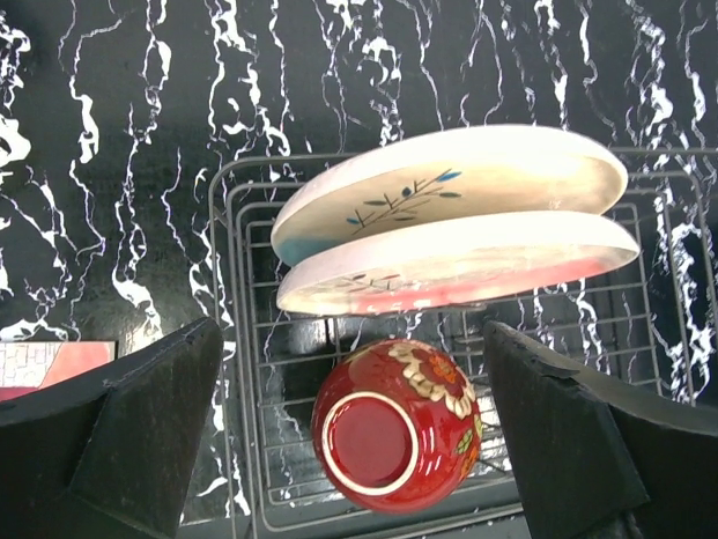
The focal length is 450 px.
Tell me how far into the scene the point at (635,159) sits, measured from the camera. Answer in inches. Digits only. 18.3
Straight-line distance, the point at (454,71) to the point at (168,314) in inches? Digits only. 13.1
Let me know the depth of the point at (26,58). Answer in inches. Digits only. 13.2
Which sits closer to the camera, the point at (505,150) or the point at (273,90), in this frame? point at (505,150)
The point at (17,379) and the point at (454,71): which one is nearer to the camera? point at (17,379)
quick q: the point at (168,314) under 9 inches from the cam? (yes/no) No
